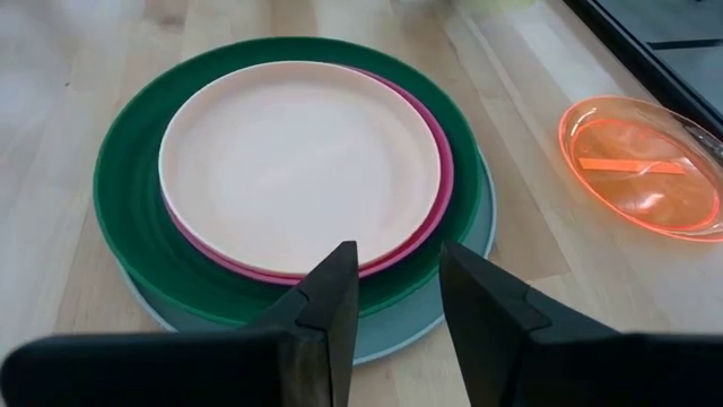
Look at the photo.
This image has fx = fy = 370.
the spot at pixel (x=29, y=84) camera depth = 31.1cm
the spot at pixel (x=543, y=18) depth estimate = 45.7cm
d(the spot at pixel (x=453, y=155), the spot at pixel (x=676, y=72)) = 30.8cm
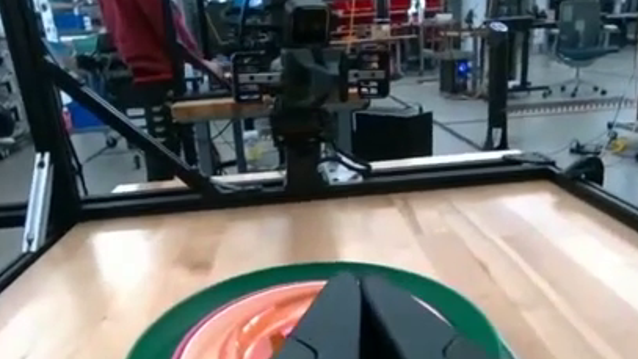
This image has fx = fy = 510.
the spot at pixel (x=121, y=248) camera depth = 62.5cm
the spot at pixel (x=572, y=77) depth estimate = 476.9cm
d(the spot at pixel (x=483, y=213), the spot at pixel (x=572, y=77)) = 471.6cm
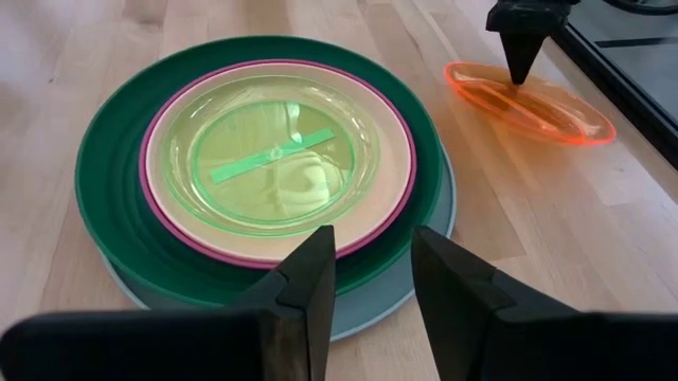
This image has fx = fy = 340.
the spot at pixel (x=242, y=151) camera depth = 25.8cm
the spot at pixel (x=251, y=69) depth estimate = 28.2cm
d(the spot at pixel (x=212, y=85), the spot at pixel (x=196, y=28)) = 15.9cm
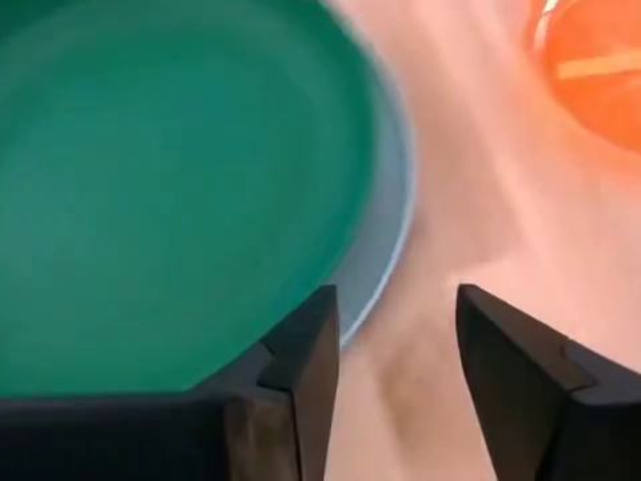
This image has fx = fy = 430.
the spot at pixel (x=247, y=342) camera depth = 17.4cm
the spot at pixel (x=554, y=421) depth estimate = 6.0cm
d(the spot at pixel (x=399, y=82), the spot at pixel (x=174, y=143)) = 12.5cm
